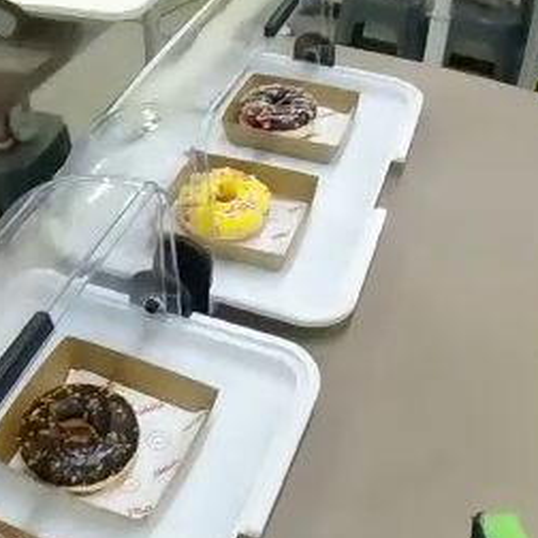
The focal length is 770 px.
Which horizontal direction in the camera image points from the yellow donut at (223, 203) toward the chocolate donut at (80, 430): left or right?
left
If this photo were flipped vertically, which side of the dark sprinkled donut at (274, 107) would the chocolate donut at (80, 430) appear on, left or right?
left
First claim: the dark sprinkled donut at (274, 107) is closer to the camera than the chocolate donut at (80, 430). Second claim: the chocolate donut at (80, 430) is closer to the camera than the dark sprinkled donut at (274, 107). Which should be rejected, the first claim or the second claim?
the first claim
